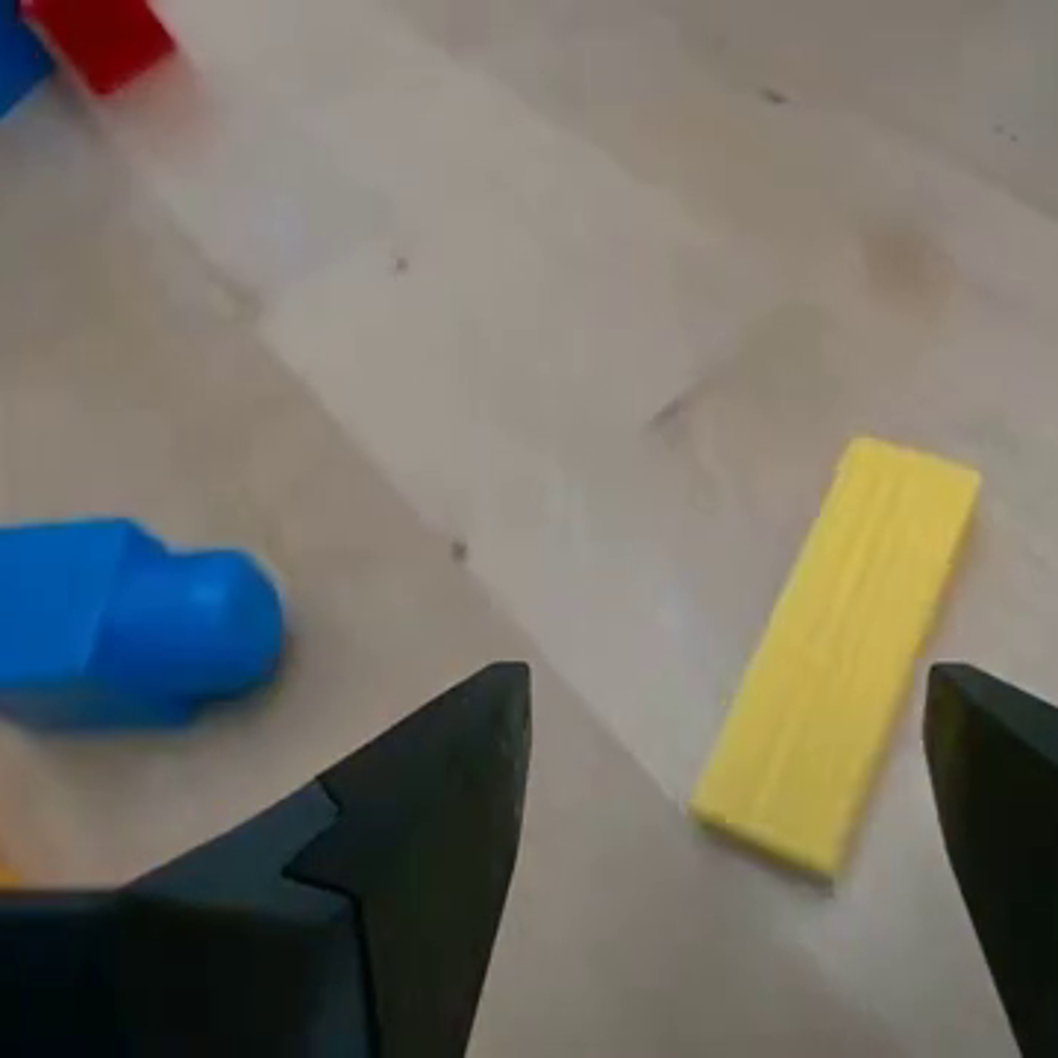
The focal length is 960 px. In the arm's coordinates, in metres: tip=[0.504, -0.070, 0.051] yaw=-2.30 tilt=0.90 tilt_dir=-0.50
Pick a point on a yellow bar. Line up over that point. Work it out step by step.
Yellow bar: at (841, 653)
Where the gripper would land: (785, 783)
Offset right in the image: about 0.010 m
Offset up in the image: about 0.020 m
Image right, in the arm's axes = (cos(yaw), sin(yaw)) = (cos(-2.30), sin(-2.30)) = (-0.666, -0.746)
Image up, in the arm's axes = (-sin(yaw), cos(yaw)) = (0.746, -0.666)
Move = offset right * image right + offset up * image up = 0.010 * (-0.666, -0.746) + 0.020 * (0.746, -0.666) = (0.008, -0.021) m
Goal = tip + move = (0.504, -0.070) + (0.008, -0.021) = (0.512, -0.091) m
Distance to move = sqrt(0.008^2 + (-0.021)^2) = 0.022 m
Already lined up (within 0.02 m)? 0.022 >= 0.02, so no
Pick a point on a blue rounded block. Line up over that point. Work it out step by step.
Blue rounded block: at (101, 615)
Where the gripper would land: (785, 783)
Offset right in the image: about -0.113 m
Offset up in the image: about 0.030 m
Image right, in the arm's axes = (cos(yaw), sin(yaw)) = (cos(-2.30), sin(-2.30)) = (-0.666, -0.746)
Image up, in the arm's axes = (-sin(yaw), cos(yaw)) = (0.746, -0.666)
Move = offset right * image right + offset up * image up = -0.113 * (-0.666, -0.746) + 0.030 * (0.746, -0.666) = (0.098, 0.064) m
Goal = tip + move = (0.504, -0.070) + (0.098, 0.064) = (0.602, -0.006) m
Distance to move = sqrt(0.098^2 + 0.064^2) = 0.117 m
Already lined up (within 0.02 m)? 0.117 >= 0.02, so no
